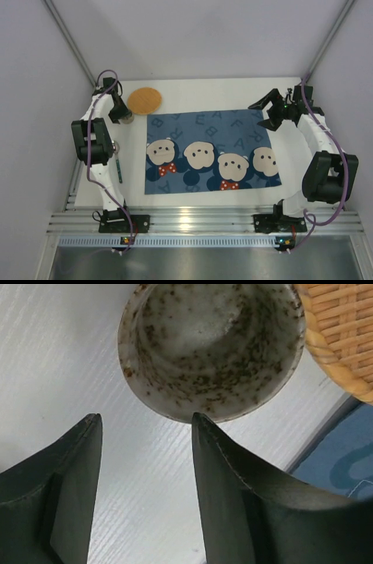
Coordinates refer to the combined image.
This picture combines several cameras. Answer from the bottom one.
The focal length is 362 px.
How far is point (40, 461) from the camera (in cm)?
9.4
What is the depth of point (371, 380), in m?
0.173
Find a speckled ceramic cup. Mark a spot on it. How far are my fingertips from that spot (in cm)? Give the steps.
Where the fingertips would meet: pixel (145, 423), depth ~ 14.9 cm
Speckled ceramic cup: pixel (211, 329), depth ~ 17.2 cm
Forward = object depth - fingertip depth = 17.2 - 14.9 = 2.3 cm
Right of the fingertips ~ 3.2 cm
Down from the fingertips ~ -4.2 cm
Total distance = sqrt(forward**2 + right**2 + down**2) = sqrt(2.3**2 + 3.2**2 + (-4.2)**2) = 5.8 cm
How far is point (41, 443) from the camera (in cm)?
20.2
